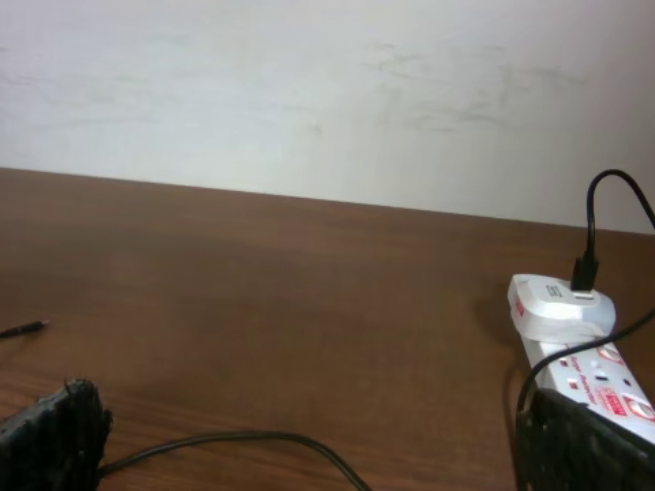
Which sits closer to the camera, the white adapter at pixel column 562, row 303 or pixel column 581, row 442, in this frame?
pixel column 581, row 442
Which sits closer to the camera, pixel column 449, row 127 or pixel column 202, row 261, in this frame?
pixel column 202, row 261
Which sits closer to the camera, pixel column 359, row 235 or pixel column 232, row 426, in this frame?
pixel column 232, row 426
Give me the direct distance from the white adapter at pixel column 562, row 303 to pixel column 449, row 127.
30.1 centimeters
